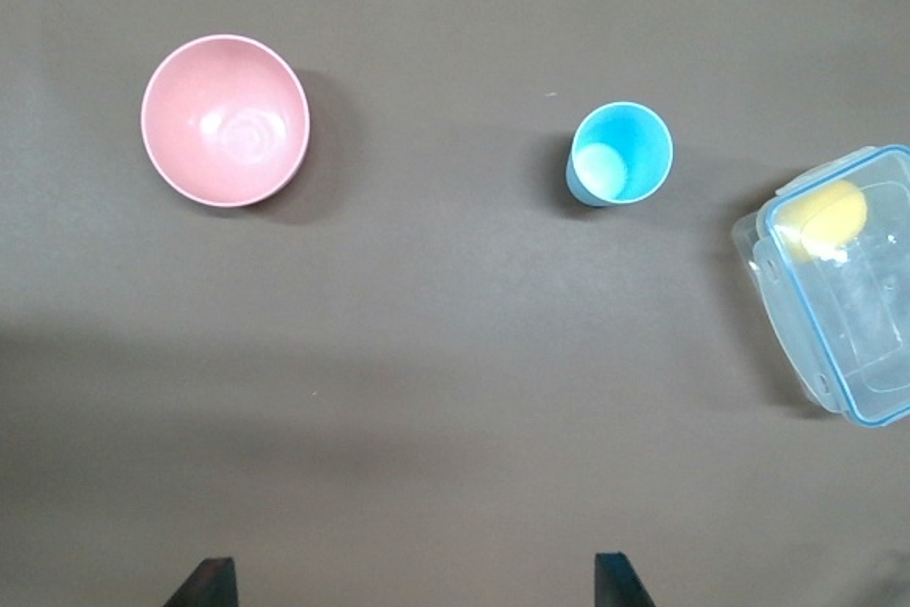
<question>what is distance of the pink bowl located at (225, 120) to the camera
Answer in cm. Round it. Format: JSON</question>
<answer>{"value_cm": 52}</answer>
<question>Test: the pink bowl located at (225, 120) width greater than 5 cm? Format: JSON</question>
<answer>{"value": true}</answer>
